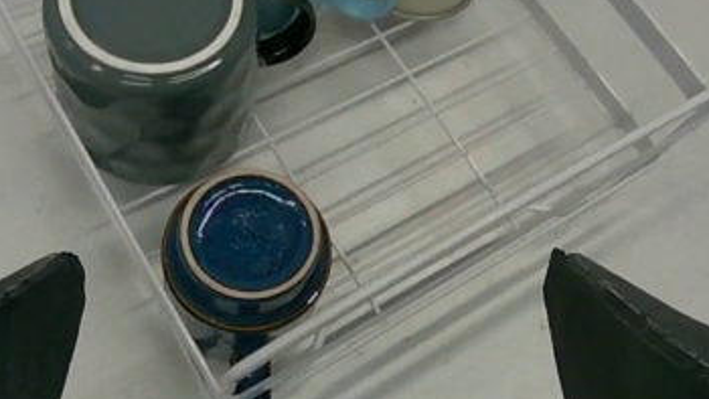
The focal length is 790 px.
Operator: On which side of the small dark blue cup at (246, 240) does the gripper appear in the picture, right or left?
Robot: Right
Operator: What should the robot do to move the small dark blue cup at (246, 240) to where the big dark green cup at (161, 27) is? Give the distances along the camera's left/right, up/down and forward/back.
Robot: Left 0.035 metres / up 0.080 metres / forward 0.019 metres
